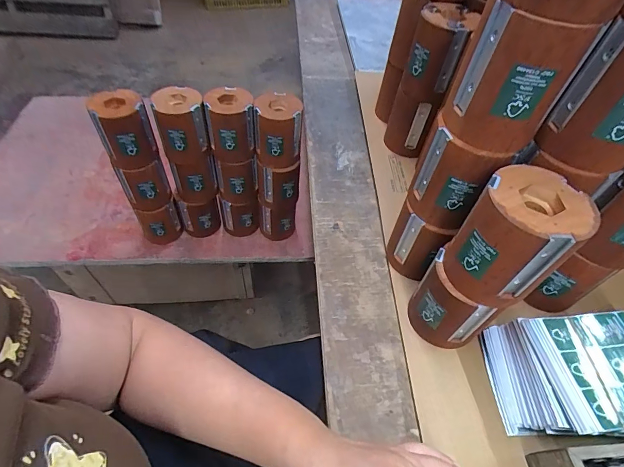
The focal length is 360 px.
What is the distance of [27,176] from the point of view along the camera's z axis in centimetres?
89.3

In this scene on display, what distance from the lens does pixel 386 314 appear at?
0.432 metres

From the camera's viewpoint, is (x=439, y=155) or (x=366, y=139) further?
(x=366, y=139)

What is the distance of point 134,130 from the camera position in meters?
0.561

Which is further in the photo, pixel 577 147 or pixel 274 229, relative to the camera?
pixel 274 229

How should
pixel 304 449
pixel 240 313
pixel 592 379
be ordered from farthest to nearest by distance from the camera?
pixel 240 313
pixel 592 379
pixel 304 449

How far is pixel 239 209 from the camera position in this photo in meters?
0.719

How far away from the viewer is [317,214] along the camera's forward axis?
0.519 metres

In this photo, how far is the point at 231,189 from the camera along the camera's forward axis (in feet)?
2.232

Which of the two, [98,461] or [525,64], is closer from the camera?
[98,461]

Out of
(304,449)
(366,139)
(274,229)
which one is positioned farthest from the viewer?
(274,229)

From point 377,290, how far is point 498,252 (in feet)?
0.649

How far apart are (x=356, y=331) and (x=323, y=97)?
20.05 inches

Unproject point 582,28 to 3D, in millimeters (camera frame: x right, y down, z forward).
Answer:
(168, -127, 221)

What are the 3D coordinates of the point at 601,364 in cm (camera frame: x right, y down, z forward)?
(27.5, 12.5, 33.9)

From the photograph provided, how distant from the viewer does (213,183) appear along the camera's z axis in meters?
0.677

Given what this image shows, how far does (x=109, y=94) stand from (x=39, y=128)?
572 millimetres

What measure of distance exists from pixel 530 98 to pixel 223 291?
1.005 metres

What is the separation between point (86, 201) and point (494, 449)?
88.7 centimetres

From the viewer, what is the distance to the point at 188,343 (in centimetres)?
30.9

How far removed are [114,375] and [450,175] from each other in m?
0.328

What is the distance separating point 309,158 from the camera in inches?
23.45

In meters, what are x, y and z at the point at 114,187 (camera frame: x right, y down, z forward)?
(-0.467, -0.108, 0.842)
